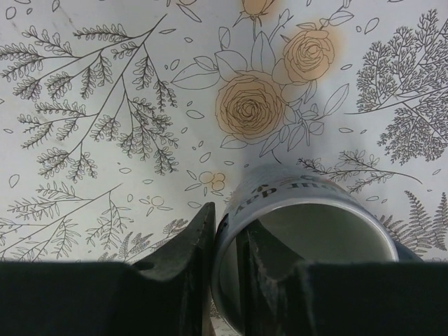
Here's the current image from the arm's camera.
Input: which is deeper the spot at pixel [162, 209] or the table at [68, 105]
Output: The spot at pixel [162, 209] is the more distant one.
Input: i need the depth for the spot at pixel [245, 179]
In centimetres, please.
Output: I'd estimate 18.5cm.
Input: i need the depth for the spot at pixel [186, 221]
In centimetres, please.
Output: It's roughly 20.9cm from the lens.
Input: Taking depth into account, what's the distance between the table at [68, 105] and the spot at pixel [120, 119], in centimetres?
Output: The distance is about 2.8cm.
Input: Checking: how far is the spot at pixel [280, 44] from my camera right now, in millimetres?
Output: Close to 154mm.
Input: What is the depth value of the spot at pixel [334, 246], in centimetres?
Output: Looks like 14.3cm.
